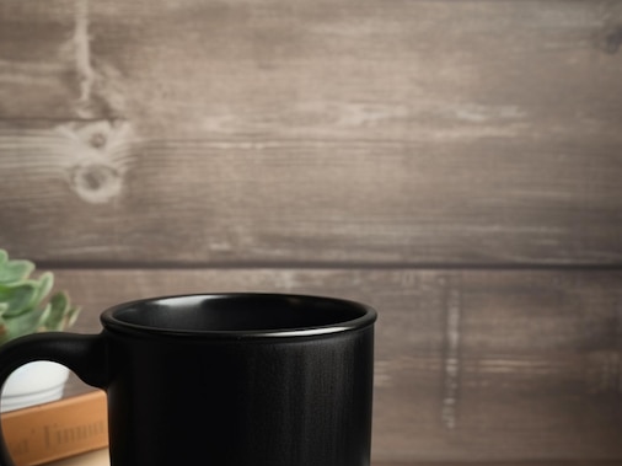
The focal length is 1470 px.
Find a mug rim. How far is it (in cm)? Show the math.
Pixel: (293, 331)
Edges: (101, 316), (376, 314)
Size in the image = sqrt((376 - 101)^2 + (316 - 314)^2) = 275 px
Physical size: about 8.5 cm
Distance = focal length * physical size / size in the image = 1470 * 8.5 / 275 = 45.4 cm
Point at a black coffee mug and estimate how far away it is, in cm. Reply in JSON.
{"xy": [219, 459], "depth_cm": 43.7}
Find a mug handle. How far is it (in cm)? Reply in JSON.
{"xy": [3, 462], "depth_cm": 46.2}
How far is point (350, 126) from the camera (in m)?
0.620
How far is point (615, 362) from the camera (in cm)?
64.5
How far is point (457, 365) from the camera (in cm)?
64.5
